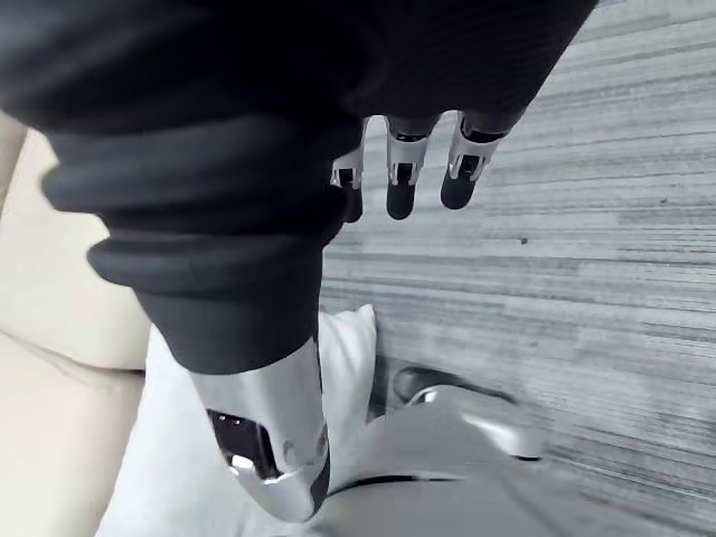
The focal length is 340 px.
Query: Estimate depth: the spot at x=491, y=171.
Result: 615 millimeters
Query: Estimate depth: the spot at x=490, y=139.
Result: 128 millimeters
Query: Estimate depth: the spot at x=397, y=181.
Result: 168 millimeters
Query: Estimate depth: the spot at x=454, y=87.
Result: 73 millimeters
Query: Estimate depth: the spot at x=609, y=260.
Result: 499 millimeters
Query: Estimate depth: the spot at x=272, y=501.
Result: 78 millimeters
